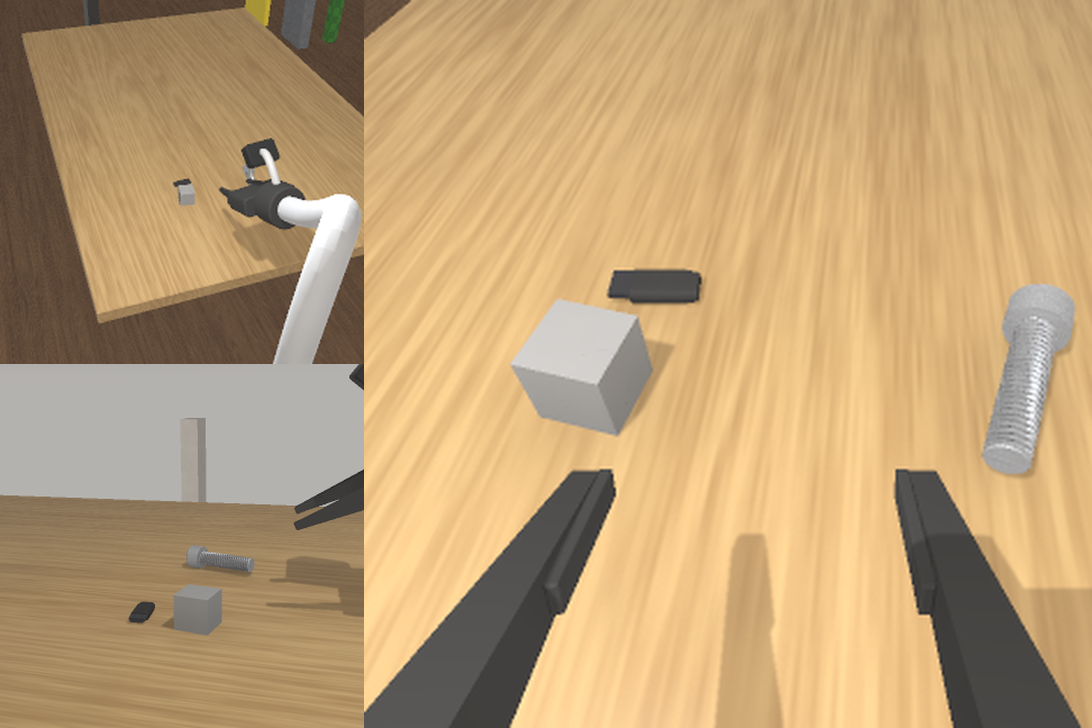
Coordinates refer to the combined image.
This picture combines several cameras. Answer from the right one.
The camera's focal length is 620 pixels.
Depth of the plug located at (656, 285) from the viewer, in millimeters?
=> Approximately 259 millimeters.
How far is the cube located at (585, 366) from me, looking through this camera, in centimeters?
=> 20.5 centimeters or so.
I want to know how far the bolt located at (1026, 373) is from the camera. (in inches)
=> 8.0 inches.
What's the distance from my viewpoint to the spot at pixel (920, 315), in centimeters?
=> 24.8 centimeters from the camera.
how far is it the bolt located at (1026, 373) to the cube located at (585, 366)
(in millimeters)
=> Straight line: 149 millimeters.
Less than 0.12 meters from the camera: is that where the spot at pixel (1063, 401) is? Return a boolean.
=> false
